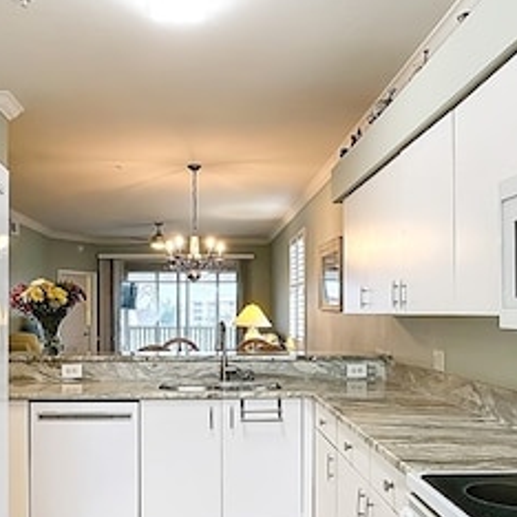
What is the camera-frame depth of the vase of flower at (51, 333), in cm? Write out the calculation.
Opposite edges: (49, 312), (49, 356)
Physical span across the view ≈ 29.0 cm
Apparent span = 356 − 312 = 44 px
Focal length ≈ 660 px
Distance = focal length × physical span / apparent span = 660 × 29.0 / 44 = 435.0 cm
